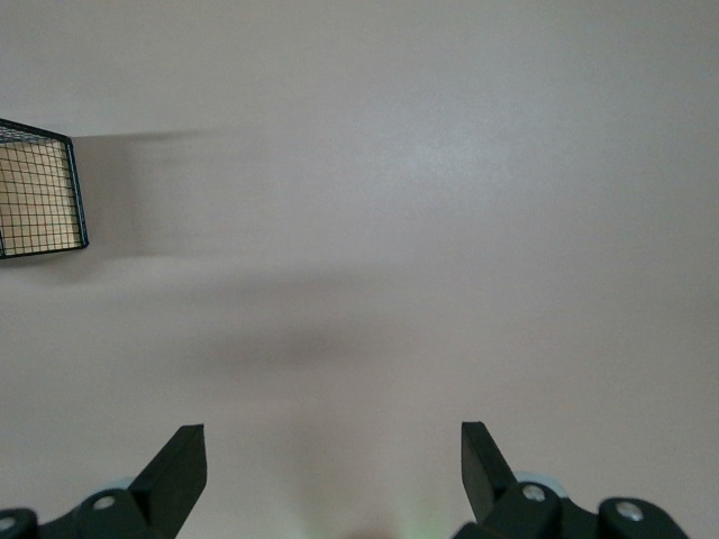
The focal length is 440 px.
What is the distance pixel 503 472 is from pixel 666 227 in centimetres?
63.5

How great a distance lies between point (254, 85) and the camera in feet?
1.935

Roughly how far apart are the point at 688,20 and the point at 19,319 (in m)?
1.023

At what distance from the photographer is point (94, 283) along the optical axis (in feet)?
2.083

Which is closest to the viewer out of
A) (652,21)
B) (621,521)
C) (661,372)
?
(621,521)

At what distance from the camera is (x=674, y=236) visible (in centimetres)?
60.5

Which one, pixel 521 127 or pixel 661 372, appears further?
pixel 661 372

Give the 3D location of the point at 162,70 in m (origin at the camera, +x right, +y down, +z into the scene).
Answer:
(-0.273, -0.275, 0.589)

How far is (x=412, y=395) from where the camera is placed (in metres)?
0.650

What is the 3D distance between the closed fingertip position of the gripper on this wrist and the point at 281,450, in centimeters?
56.1

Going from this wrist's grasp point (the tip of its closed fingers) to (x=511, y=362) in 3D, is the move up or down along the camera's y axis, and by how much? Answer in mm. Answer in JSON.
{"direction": "down", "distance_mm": 74}

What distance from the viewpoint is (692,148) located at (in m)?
0.587

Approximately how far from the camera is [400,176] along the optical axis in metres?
0.603

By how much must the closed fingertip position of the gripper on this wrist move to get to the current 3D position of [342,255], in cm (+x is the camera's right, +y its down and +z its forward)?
(-1.8, -8.2, 45.7)

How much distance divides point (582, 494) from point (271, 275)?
58.3cm

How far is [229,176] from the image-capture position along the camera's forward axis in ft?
1.996

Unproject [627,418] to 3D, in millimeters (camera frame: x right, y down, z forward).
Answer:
(398, 221, 647)

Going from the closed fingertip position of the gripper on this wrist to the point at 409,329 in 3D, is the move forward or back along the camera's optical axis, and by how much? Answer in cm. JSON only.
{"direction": "forward", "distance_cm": 47.1}

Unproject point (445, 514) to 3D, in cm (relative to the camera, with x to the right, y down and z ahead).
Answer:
(13.1, 38.3, 67.8)

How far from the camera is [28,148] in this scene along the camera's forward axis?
0.589 metres

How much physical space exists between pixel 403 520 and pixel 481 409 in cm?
22.0

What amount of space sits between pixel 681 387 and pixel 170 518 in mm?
744

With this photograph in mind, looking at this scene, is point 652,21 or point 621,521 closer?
point 621,521

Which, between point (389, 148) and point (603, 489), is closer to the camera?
point (389, 148)

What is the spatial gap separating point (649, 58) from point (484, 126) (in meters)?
0.232

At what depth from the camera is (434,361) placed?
0.641 meters

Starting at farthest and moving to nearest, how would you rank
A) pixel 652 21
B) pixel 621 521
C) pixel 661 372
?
pixel 661 372
pixel 652 21
pixel 621 521
